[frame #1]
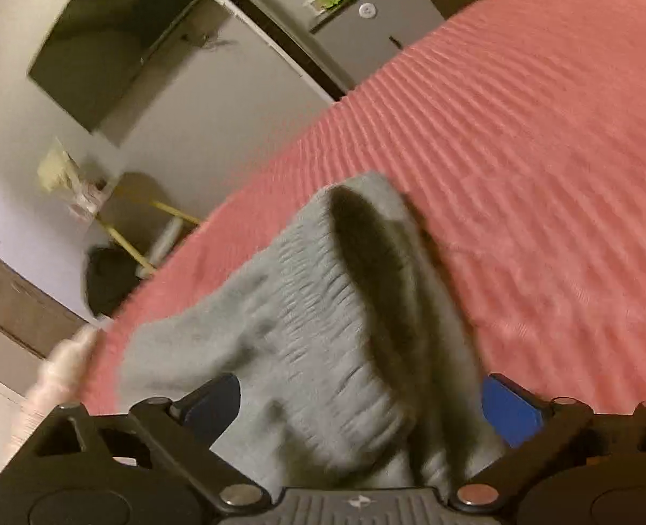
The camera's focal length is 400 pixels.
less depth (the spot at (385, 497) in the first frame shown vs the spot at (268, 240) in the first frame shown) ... the spot at (385, 497) in the first frame shown
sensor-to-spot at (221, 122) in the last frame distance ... 180.8 centimetres
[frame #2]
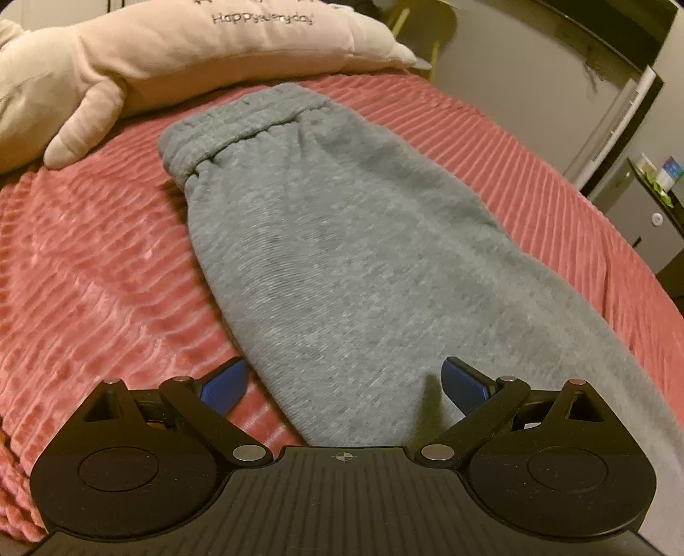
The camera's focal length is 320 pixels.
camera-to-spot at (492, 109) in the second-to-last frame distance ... 26.8 centimetres
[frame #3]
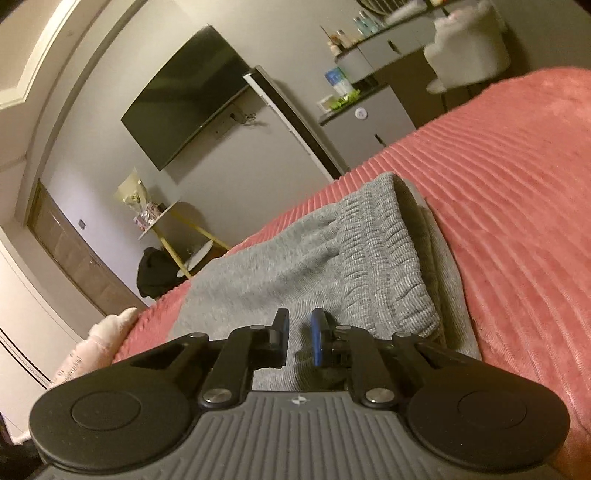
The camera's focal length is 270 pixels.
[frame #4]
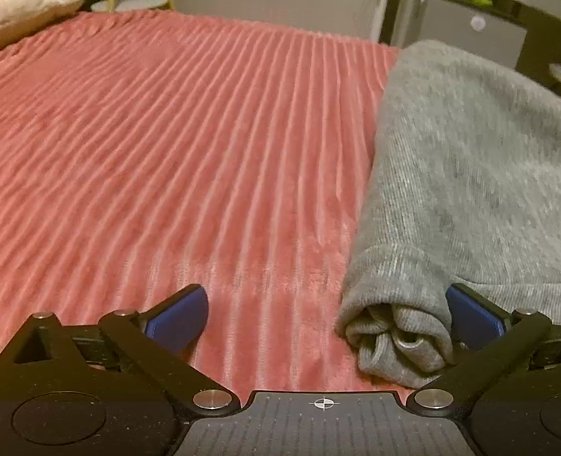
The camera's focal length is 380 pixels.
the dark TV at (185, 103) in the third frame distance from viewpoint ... 150.3 centimetres
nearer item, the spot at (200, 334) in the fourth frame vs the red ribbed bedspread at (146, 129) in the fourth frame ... the spot at (200, 334) in the fourth frame
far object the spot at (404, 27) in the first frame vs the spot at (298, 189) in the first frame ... the spot at (404, 27) in the first frame
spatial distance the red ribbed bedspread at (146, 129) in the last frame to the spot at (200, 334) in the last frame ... 16.4 centimetres
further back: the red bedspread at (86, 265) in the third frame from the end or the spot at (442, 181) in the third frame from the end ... the spot at (442, 181) in the third frame from the end
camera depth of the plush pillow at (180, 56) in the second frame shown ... 20.3 centimetres
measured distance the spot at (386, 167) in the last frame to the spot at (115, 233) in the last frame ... 13.2 centimetres
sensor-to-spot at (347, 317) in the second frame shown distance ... 15.3 centimetres
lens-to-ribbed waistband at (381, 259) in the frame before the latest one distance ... 14.1 centimetres
